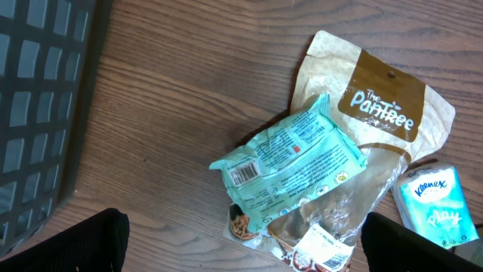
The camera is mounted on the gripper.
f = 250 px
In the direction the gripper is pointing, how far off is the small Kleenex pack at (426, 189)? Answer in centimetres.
10.7 cm.
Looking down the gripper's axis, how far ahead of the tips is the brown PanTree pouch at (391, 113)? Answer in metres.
0.123 m.
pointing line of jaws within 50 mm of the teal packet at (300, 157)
No.
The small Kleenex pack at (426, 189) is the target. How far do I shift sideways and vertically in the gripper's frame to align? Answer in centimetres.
Right: 16.9 cm, down: 6.8 cm.
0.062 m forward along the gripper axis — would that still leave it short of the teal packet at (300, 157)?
Yes.
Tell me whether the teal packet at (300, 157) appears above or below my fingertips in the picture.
Above.
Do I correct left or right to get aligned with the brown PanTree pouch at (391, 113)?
Right.
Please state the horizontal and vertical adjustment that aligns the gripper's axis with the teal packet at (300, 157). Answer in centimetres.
Right: 5.2 cm, down: 3.8 cm.
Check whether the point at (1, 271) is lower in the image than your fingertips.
Yes.
